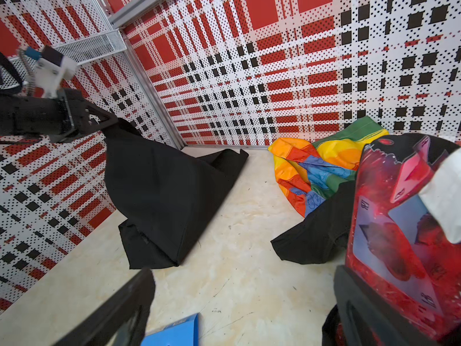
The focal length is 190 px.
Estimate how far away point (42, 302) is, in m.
0.45
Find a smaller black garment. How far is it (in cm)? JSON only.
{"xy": [309, 244], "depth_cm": 33.1}
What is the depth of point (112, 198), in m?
0.41
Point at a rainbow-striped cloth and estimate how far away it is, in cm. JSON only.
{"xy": [318, 165], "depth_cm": 45.4}
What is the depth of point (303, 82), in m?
0.50
